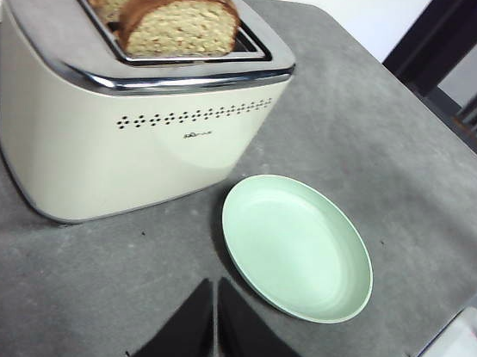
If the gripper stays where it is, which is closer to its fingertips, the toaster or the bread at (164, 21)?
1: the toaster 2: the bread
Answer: 1
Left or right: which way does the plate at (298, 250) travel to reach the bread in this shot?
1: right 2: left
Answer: 2
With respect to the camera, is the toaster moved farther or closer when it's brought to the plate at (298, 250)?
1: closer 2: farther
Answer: 2
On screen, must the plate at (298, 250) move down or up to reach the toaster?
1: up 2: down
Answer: 1
